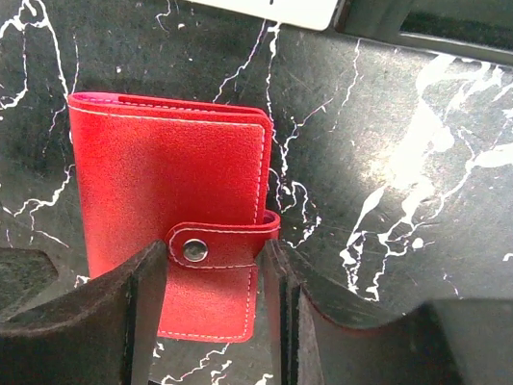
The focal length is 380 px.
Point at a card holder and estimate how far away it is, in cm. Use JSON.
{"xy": [173, 171], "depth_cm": 13.3}
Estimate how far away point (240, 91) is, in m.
0.138
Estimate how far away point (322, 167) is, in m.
0.146
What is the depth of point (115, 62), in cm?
14.1
